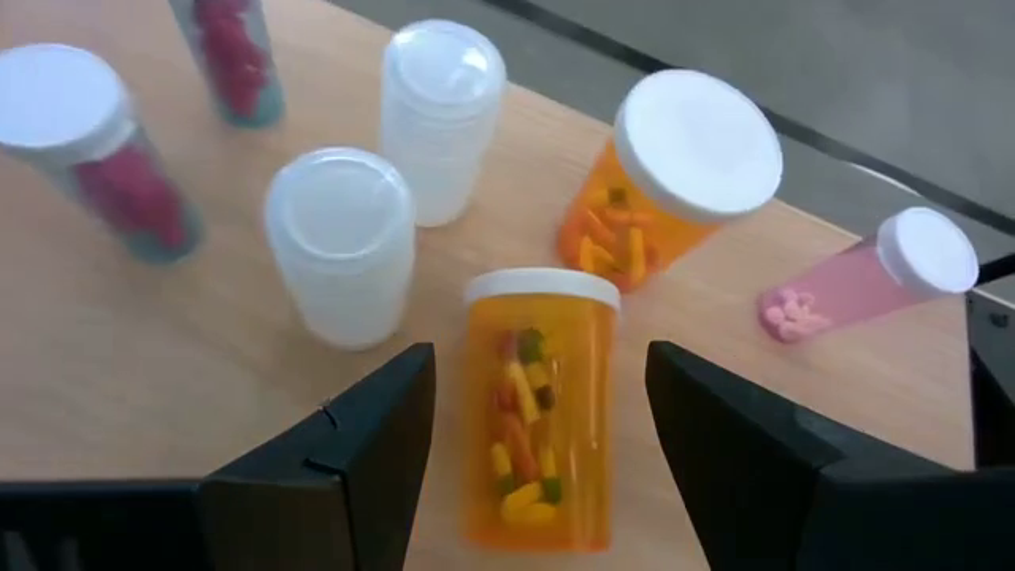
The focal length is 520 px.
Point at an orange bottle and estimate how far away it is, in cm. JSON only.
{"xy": [685, 173], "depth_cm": 12.5}
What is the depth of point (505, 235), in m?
0.183
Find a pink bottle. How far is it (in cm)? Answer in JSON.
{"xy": [911, 264], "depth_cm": 13.8}
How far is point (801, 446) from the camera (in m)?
0.063
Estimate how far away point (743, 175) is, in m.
0.129
